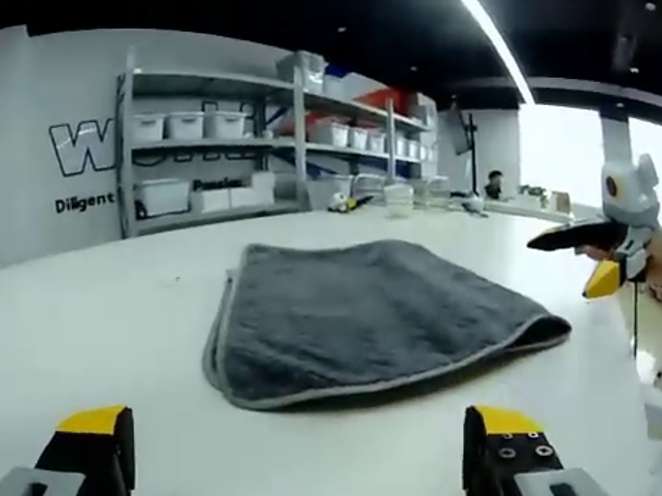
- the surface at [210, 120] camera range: 215 cm
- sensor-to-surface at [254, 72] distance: 289 cm
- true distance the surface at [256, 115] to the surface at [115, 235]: 184 cm
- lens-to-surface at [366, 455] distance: 14 cm
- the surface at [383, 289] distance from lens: 36 cm
